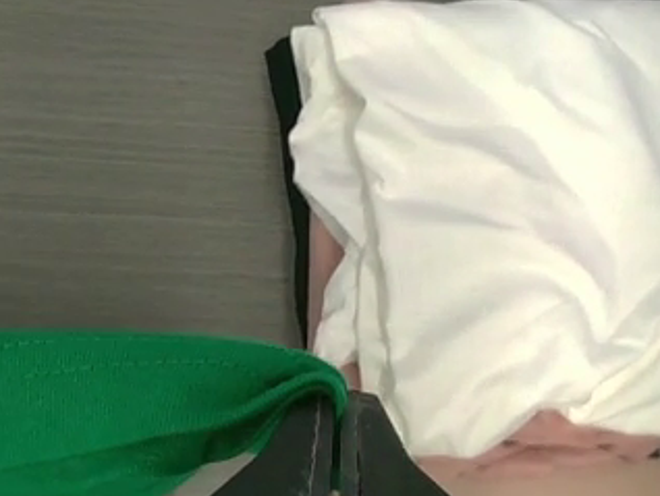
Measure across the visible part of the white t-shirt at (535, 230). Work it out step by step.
Real span ≈ 24.4 cm
Edge pixels: (513, 1), (558, 470)
Apparent span = √((558 - 513)² + (470 - 1)²) = 471 px
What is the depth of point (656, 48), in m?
0.431
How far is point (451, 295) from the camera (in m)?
0.369
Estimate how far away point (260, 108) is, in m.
0.482
